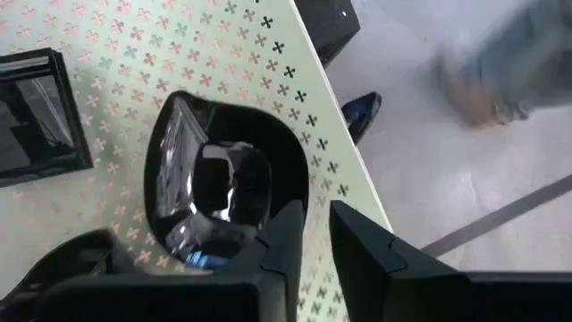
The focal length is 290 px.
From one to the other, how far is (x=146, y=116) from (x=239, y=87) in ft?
0.189

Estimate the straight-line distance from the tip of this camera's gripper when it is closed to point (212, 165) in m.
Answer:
0.070

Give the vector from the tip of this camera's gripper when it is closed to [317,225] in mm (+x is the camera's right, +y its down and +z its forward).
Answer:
(6, 22, 77)

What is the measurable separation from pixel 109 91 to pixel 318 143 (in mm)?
127

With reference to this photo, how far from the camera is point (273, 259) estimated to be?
0.205ft

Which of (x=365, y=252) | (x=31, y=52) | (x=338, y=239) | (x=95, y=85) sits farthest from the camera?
(x=95, y=85)

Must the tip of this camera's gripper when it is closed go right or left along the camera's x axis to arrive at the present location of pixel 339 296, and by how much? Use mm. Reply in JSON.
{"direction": "right", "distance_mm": 21}

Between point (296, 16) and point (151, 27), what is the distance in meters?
0.085

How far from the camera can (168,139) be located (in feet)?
0.478

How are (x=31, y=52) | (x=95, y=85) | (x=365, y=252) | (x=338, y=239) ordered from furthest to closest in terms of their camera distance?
1. (x=95, y=85)
2. (x=31, y=52)
3. (x=338, y=239)
4. (x=365, y=252)

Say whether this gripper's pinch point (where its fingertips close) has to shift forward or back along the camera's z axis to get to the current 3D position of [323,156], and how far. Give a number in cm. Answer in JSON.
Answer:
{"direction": "forward", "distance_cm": 7.3}

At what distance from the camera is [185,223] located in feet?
0.498

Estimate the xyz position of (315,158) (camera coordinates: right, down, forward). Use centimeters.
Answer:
(1.5, -0.2, 18.1)

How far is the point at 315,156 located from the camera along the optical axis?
0.594 feet

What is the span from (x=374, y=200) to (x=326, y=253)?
0.046 m

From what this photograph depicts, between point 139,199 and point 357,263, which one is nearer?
point 357,263

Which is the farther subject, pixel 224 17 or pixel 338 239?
pixel 224 17

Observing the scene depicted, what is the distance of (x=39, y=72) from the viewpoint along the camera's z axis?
0.148 metres

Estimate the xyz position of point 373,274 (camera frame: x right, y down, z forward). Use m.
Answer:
(0.018, 0.025, 0.064)

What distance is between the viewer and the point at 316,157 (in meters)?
0.181

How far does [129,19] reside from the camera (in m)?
0.166

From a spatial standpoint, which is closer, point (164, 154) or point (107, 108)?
point (164, 154)

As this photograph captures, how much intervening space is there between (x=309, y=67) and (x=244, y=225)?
10.1 centimetres

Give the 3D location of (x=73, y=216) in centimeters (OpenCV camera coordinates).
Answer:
(-12.8, 3.2, 16.9)

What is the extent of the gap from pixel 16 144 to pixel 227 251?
0.405 feet

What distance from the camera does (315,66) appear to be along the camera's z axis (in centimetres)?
17.7

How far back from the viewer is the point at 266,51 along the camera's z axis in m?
0.174
